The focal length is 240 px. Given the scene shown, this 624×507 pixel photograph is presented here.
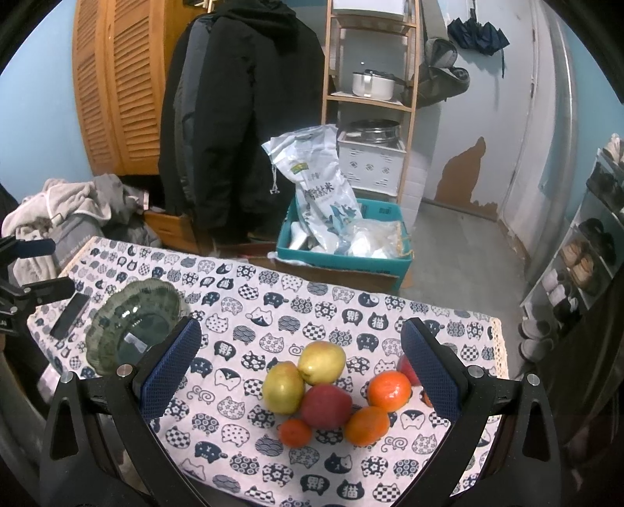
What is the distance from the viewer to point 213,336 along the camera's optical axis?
0.378 m

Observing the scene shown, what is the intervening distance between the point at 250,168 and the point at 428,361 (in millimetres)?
704

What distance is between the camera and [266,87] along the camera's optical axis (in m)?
0.540

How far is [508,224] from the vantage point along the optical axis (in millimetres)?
1260

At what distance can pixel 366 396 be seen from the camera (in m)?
0.323

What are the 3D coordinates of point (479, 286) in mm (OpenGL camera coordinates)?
(877, -166, -944)

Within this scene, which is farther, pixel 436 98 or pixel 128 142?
pixel 128 142

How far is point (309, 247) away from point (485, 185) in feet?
4.831

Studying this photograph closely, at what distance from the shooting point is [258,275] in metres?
0.484

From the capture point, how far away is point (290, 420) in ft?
0.880

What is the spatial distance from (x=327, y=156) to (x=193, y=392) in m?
0.645

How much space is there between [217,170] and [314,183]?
0.274 m

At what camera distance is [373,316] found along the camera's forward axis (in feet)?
1.379

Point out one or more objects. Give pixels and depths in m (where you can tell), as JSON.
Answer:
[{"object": "red apple", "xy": [326, 406], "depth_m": 0.263}, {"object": "wooden shelf", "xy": [370, 101], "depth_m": 0.623}, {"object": "cat-print tablecloth", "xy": [242, 312], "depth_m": 0.425}, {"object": "teal box", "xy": [343, 241], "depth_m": 0.635}, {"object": "dark phone", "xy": [70, 315]}, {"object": "green glass bowl", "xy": [133, 324]}]

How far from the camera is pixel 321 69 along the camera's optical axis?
2.312 ft

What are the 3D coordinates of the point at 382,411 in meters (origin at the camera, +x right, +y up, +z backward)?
(0.109, -0.215, -0.262)

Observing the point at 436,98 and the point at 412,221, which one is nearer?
the point at 436,98

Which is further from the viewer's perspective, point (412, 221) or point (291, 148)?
point (412, 221)
